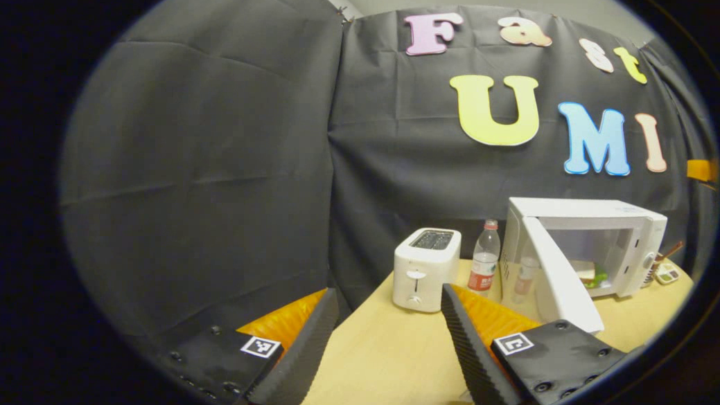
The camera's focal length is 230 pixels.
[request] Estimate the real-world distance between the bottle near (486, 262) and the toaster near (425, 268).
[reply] I get 16.7 centimeters.
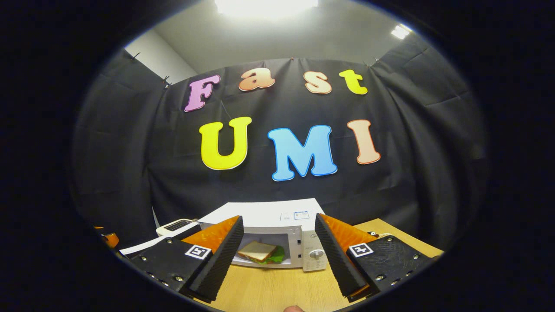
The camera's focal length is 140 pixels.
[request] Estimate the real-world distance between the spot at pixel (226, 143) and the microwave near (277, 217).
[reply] I get 51.8 centimeters.
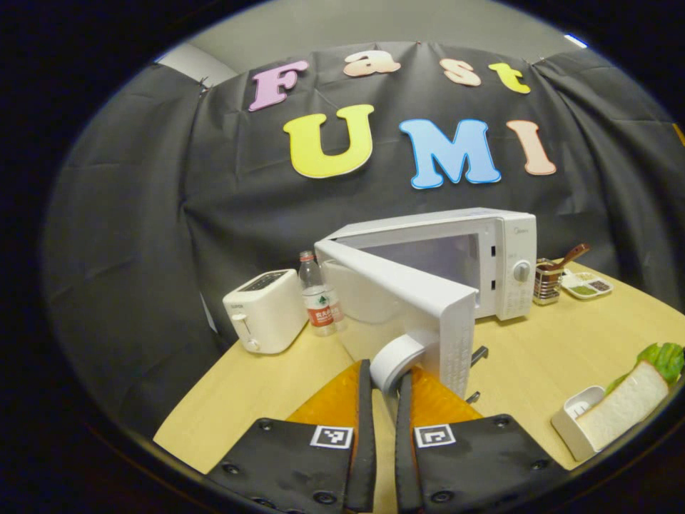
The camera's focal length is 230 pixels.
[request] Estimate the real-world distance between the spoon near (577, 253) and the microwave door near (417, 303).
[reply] I get 50.4 centimeters.
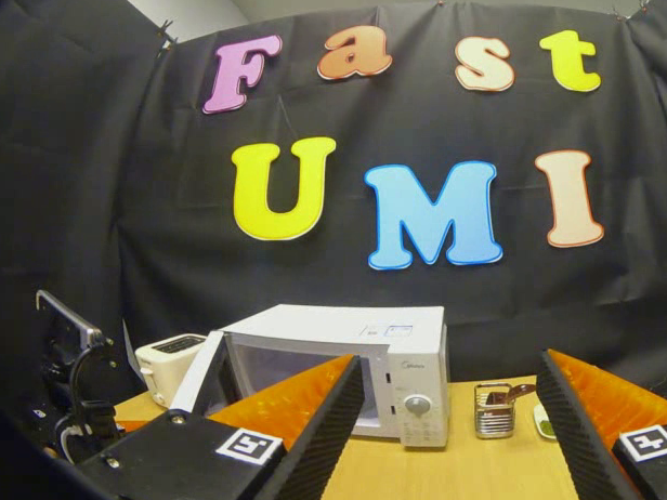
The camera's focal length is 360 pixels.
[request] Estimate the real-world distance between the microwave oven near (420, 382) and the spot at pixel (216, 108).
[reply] I get 105.7 centimeters.
